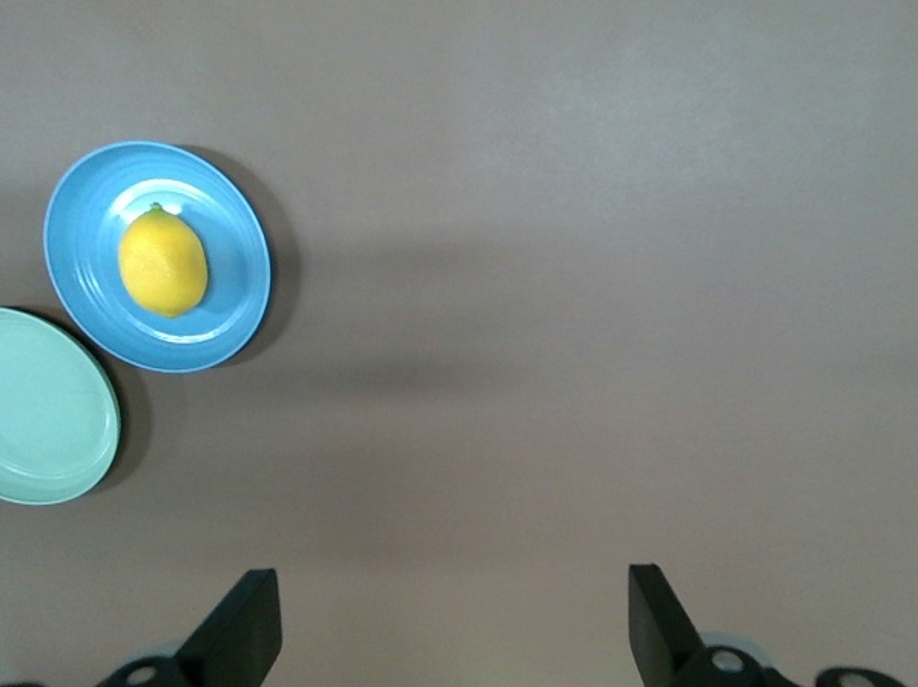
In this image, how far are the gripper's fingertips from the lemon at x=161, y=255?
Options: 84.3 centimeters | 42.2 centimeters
42.2 centimeters
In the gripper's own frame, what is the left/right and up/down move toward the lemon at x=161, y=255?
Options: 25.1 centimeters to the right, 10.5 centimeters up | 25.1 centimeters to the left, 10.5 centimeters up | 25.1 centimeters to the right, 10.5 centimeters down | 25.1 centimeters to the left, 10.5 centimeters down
25.1 centimeters to the left, 10.5 centimeters up
